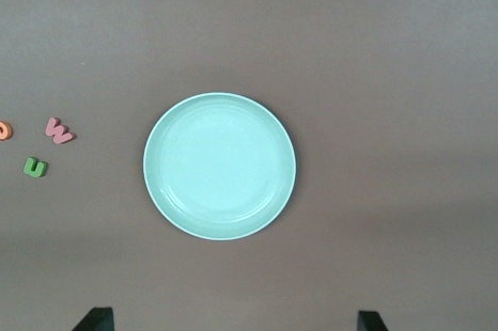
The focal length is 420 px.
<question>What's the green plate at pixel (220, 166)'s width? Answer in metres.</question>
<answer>0.199 metres</answer>
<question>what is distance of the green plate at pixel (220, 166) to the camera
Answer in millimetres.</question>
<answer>560 millimetres</answer>
